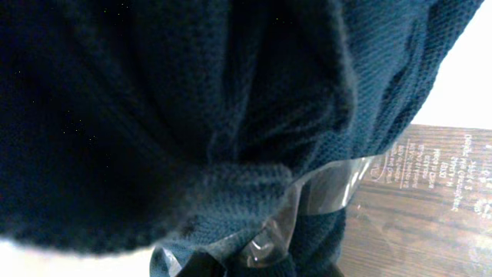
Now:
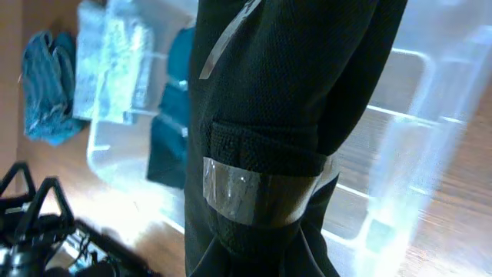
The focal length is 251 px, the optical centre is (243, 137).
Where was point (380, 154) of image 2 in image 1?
out of view
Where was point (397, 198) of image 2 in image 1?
out of view
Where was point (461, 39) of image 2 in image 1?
out of view
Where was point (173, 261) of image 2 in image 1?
out of view
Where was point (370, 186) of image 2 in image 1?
out of view
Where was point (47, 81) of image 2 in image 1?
out of view
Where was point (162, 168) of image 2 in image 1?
out of view
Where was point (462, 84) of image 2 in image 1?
out of view
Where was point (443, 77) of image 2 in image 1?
out of view
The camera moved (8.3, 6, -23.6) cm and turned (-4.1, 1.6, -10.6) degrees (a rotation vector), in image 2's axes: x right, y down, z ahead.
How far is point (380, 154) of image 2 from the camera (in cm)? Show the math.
Same point in image 1: out of view, so can't triangulate
Estimated depth ≈ 30.0 cm
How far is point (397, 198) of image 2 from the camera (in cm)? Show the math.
Same point in image 1: out of view, so can't triangulate
Estimated depth ≈ 29.3 cm
